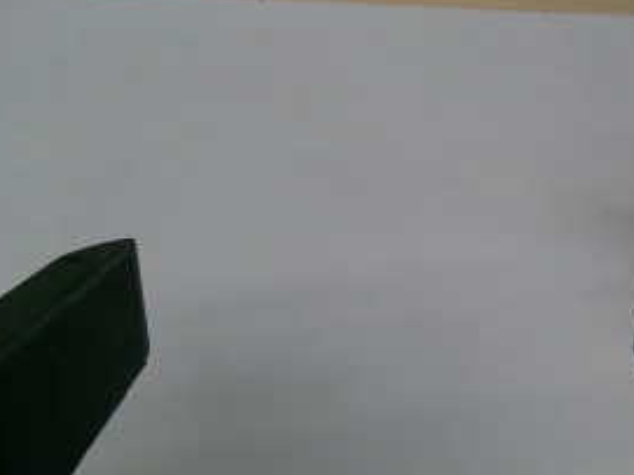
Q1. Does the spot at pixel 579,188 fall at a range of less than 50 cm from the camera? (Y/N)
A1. Y

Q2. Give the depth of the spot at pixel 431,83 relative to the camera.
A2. It's about 28.2 cm away.

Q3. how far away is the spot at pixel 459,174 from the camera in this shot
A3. Somewhere near 24.1 cm.

